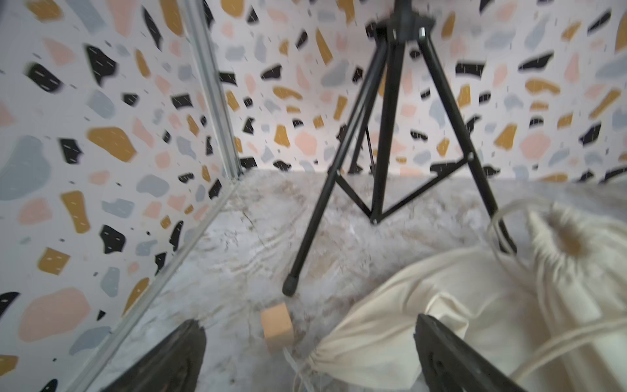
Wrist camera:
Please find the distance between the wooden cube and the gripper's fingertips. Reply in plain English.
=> About 14.9 centimeters from the wooden cube.
